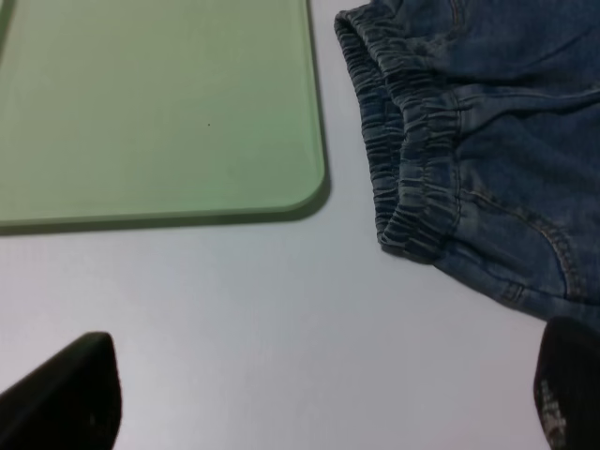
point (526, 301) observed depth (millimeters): 368
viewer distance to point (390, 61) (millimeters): 452
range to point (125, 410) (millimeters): 329
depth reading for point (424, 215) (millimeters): 383
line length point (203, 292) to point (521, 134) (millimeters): 258
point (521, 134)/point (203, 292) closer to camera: point (203, 292)
